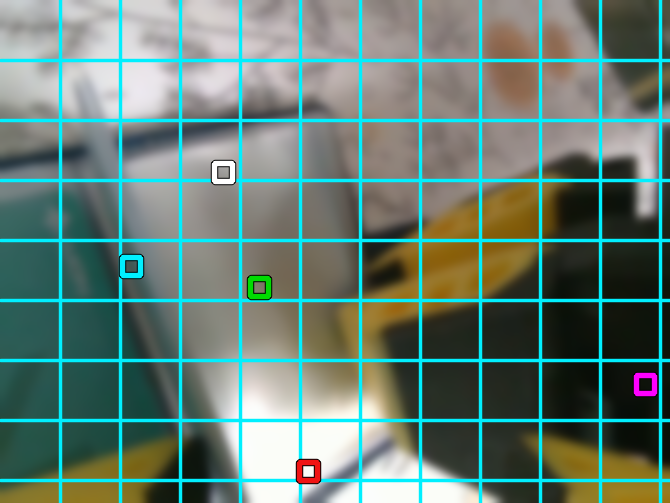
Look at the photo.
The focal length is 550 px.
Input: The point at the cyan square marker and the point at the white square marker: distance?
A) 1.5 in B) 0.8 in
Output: A
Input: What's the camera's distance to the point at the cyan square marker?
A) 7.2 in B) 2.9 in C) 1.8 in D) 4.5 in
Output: D
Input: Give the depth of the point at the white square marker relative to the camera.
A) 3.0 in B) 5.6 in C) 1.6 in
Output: B
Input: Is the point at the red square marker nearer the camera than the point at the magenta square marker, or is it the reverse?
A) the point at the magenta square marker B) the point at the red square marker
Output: A
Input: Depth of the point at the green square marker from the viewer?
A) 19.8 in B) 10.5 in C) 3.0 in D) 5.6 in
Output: D
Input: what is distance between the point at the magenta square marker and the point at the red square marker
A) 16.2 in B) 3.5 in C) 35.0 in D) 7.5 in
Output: B
